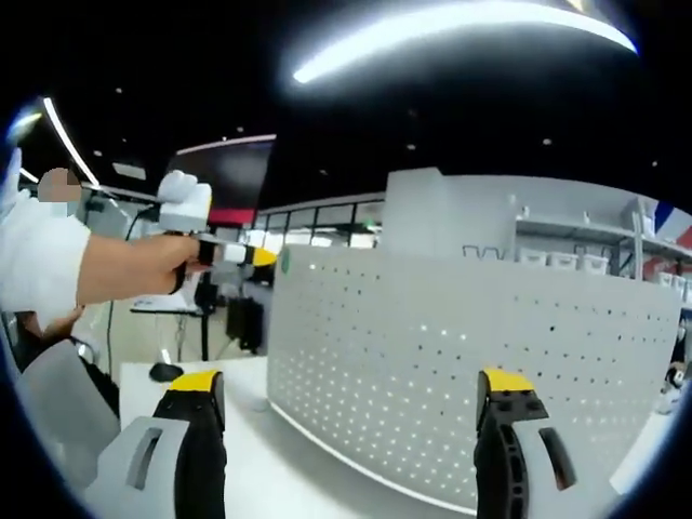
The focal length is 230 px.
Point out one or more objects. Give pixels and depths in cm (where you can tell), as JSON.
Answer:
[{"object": "green hook", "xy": [285, 261], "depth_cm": 44.3}, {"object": "white sleeve", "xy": [43, 260]}, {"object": "white table", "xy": [249, 454]}, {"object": "plate", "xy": [465, 368], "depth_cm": 22.1}]

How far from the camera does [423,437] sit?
0.760 feet

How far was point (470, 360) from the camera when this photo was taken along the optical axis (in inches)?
8.59

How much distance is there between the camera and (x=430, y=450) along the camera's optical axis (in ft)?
0.724

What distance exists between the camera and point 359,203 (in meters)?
4.180

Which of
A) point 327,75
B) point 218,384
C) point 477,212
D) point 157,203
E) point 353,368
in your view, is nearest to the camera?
point 218,384

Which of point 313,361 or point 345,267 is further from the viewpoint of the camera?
point 313,361

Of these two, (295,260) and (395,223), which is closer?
(295,260)

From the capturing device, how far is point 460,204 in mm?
2535

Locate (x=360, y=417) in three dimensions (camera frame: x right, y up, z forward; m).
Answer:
(0.016, -0.230, 0.296)

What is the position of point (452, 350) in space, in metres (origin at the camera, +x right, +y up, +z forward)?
(0.118, -0.097, 0.234)

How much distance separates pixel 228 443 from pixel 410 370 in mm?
343

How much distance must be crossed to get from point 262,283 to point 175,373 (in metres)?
2.486

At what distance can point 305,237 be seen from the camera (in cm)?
492.7

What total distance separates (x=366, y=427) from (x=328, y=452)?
0.118 m

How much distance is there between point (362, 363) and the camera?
30.6 cm

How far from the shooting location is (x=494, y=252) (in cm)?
223.5

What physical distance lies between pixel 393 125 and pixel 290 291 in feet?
8.087
